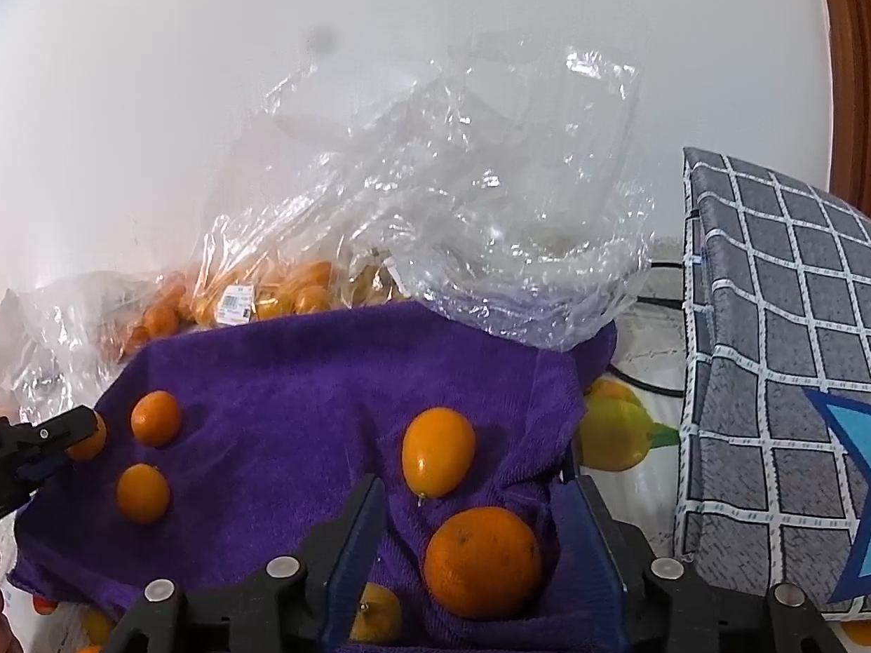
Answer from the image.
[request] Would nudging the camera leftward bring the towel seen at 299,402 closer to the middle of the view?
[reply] yes
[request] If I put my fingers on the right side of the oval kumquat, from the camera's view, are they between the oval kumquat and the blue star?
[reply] yes
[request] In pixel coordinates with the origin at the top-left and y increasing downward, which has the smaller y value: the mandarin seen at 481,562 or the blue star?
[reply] the blue star
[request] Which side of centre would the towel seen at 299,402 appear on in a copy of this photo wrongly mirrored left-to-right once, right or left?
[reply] right
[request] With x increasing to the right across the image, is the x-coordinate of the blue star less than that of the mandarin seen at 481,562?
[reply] no
